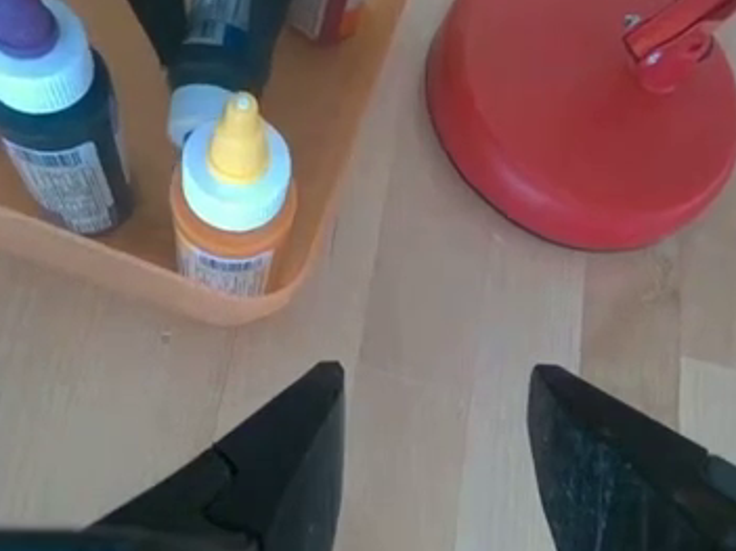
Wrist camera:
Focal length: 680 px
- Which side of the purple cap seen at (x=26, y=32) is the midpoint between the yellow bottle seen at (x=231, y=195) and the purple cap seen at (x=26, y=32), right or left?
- Right
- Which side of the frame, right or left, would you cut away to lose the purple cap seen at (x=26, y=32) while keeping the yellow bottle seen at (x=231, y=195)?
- Left
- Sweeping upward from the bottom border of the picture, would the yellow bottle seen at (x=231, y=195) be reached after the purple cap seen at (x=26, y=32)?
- No
